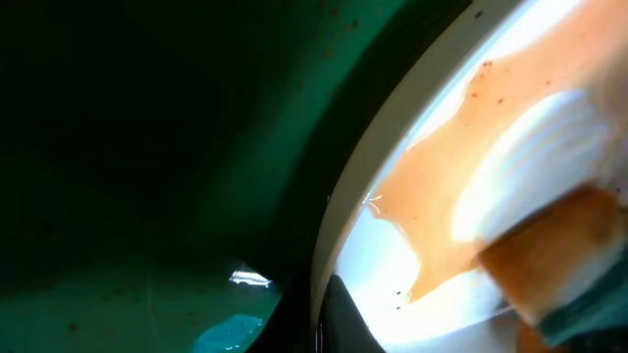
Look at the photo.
Where does the sauce seen at x=552, y=67 sit, left or right, with respect to the gripper?
1) right
2) left
1
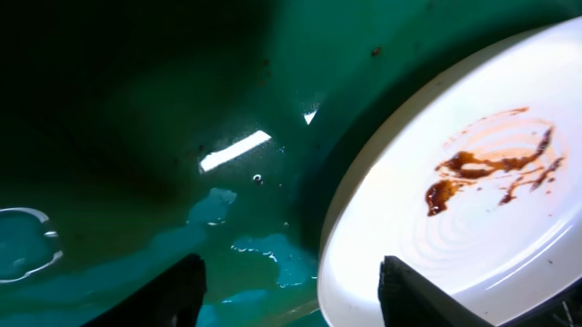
Where does the plate seen at x=456, y=199 sit, left or right, with respect to the gripper?
1) left
2) right
2
